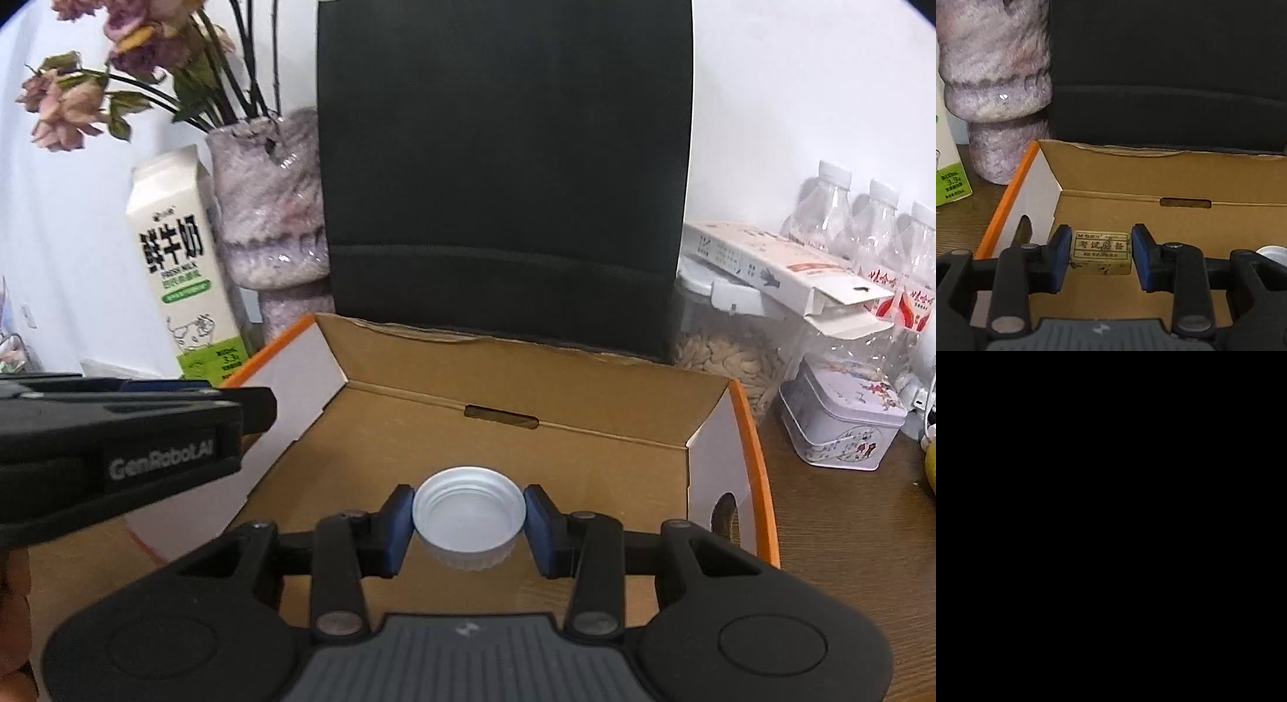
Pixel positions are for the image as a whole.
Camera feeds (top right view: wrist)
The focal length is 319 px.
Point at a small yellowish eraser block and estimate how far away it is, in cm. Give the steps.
Pixel: (1101, 247)
Endpoints: (1100, 273), (1102, 231)
Size in the image = sqrt((1102 - 1100)**2 + (273 - 231)**2) = 42 px
Real size ~ 1.9 cm
Distance = focal length * real size / size in the image = 319 * 1.9 / 42 = 14.4 cm
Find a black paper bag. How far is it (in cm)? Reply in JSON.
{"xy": [1184, 32], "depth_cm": 26.1}
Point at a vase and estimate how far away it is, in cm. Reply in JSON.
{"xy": [993, 57], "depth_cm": 26.7}
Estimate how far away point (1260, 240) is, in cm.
29.5
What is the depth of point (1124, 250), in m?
0.133
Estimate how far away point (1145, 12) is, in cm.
25.5
